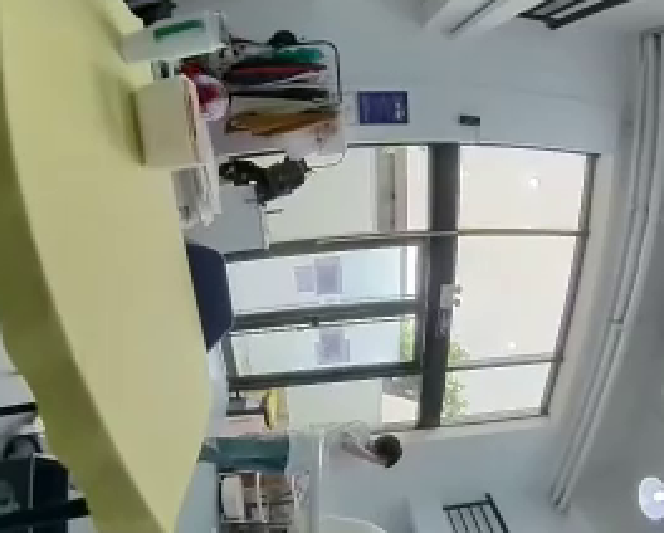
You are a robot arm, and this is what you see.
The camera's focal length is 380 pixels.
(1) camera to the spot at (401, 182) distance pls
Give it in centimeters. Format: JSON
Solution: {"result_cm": 404.7}
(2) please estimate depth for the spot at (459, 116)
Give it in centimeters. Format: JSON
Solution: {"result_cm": 366.6}
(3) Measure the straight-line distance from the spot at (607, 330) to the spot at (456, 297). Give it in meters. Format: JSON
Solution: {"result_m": 1.997}
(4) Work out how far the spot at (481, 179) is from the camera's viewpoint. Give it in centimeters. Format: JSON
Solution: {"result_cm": 412.2}
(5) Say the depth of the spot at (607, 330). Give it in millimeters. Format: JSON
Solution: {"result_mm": 4178}
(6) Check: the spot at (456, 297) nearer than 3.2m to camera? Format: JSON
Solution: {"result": false}
